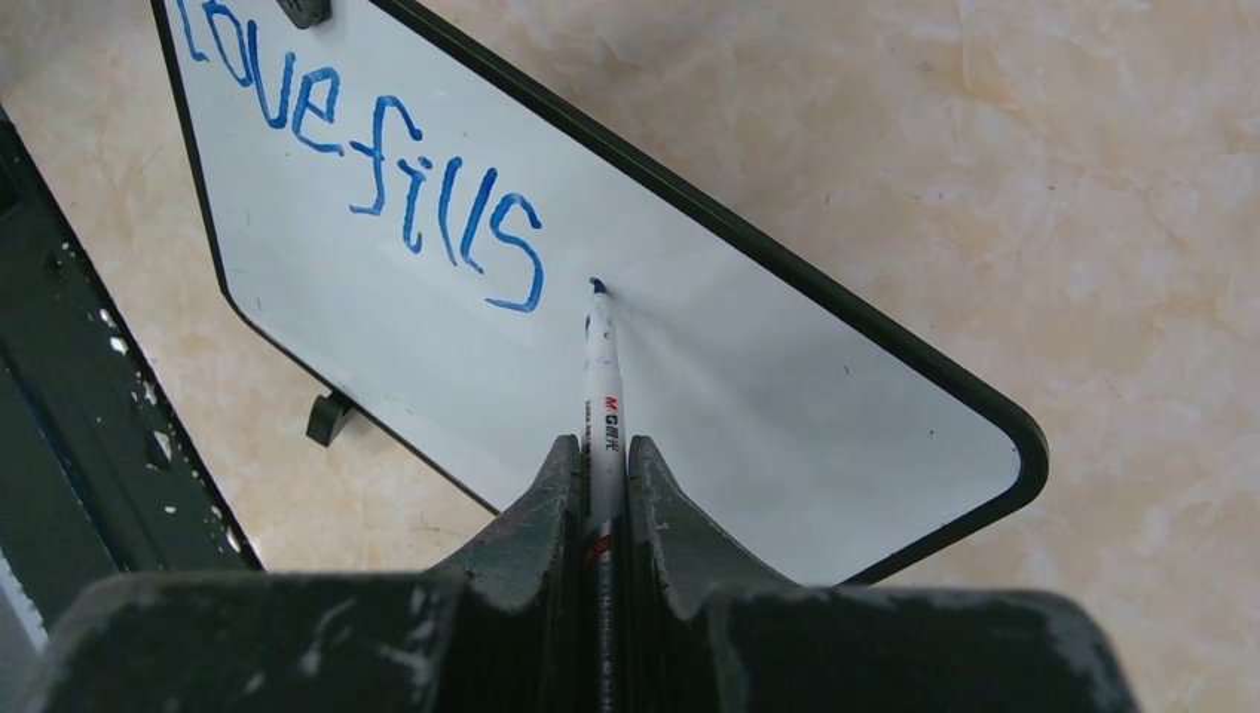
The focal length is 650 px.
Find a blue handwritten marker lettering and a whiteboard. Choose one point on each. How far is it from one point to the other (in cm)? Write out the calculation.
Blue handwritten marker lettering: at (326, 75), depth: about 19.0 cm
Whiteboard: at (422, 199), depth: about 20.3 cm
Gap across the image: about 4.2 cm
Depth gap = 20.3 - 19.0 = 1.3 cm
Straight-line distance = sqrt(gap across the image^2 + depth gap^2) = sqrt(4.2^2 + 1.3^2) = 4.4 cm
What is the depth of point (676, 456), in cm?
21.5
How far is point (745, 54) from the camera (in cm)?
33.1
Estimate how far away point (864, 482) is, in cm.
18.1
